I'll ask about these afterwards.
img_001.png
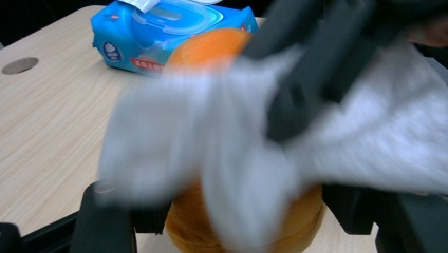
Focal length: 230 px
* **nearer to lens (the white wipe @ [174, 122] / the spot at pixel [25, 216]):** white wipe @ [174, 122]
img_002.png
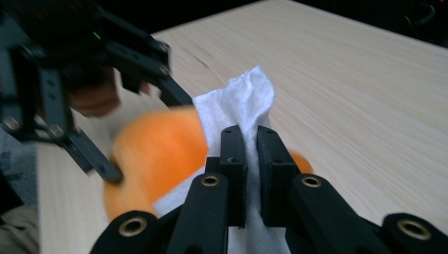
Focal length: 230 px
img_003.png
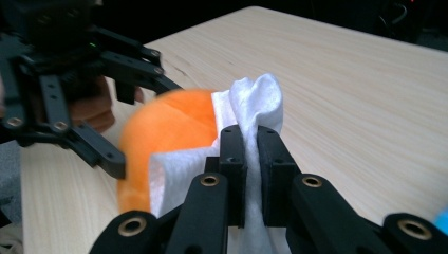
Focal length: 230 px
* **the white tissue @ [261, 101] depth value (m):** 0.13
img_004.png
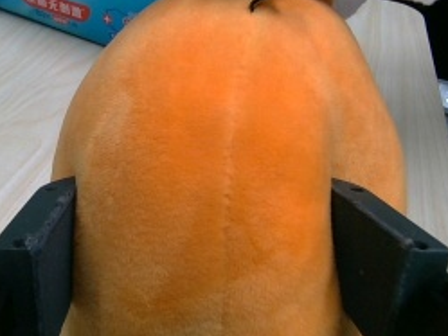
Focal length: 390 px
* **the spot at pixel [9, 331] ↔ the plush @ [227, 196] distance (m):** 0.05
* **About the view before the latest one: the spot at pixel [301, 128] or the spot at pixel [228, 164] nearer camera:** spot at pixel [228, 164]
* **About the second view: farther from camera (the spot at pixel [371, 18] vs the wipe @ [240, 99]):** spot at pixel [371, 18]
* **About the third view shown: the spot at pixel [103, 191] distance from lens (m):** 0.24
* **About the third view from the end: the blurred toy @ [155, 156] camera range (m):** 0.11
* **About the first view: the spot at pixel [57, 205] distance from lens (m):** 0.19
